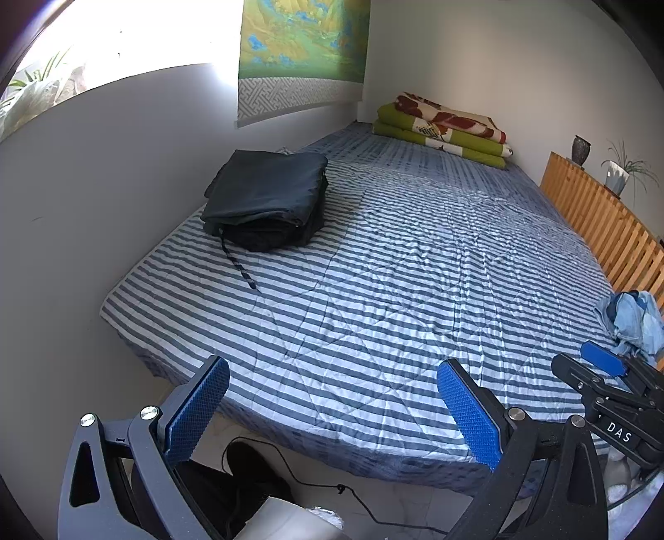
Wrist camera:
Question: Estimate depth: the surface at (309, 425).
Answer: Approximately 26.0 cm

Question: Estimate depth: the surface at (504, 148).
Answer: Approximately 111.6 cm

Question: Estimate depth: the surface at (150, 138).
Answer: Approximately 35.0 cm

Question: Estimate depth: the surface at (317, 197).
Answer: Approximately 50.9 cm

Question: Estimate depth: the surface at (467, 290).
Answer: Approximately 44.4 cm

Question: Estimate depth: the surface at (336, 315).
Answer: Approximately 38.3 cm

